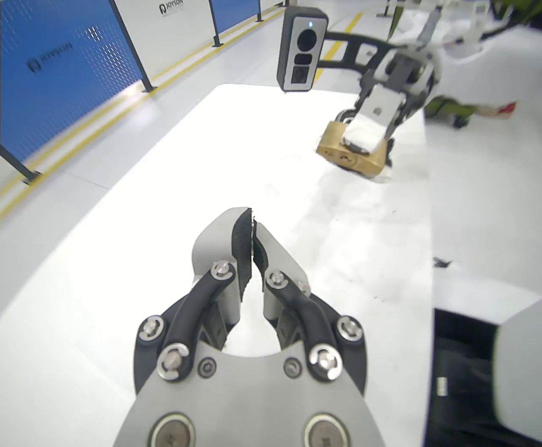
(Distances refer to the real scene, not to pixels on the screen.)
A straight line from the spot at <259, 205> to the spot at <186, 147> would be 25.5 cm long.
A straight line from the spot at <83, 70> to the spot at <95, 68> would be 10.8 cm long.
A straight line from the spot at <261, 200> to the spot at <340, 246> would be 15.4 cm long.
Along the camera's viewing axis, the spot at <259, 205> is 36.2 cm out.
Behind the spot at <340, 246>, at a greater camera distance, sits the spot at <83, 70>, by 125.6 cm.
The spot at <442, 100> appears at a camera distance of 123.7 cm.
